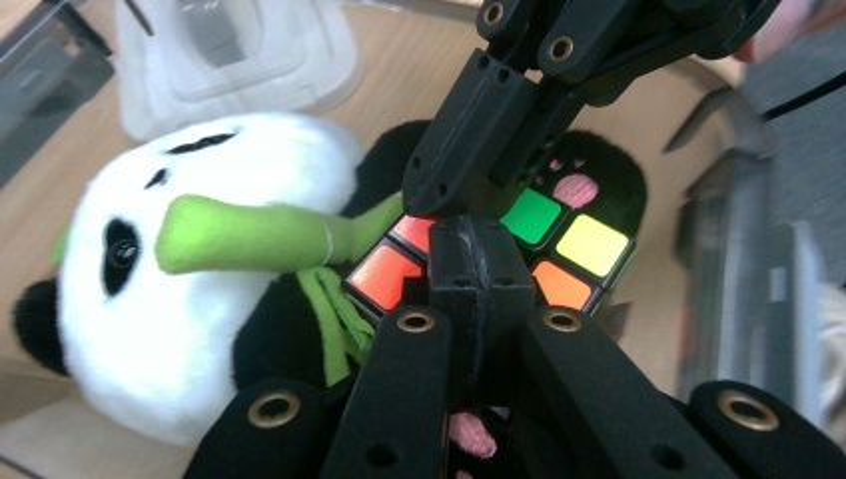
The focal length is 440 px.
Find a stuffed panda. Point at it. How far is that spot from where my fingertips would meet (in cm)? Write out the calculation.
Where the fingertips would meet: pixel (459, 268), depth ≈ 11.4 cm
Stuffed panda: pixel (172, 318), depth ≈ 13.1 cm
Ahead = object depth - fingertip depth = 13.1 - 11.4 = 1.7 cm
Right of the fingertips ≈ -8.6 cm
Down from the fingertips ≈ 1.6 cm
Straight-line distance = √(ahead² + right² + down²) = √(1.7² + (-8.6)² + 1.6²) = 8.9 cm
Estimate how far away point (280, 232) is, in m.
0.113
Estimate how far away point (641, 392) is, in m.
0.056
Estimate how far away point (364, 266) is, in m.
0.101
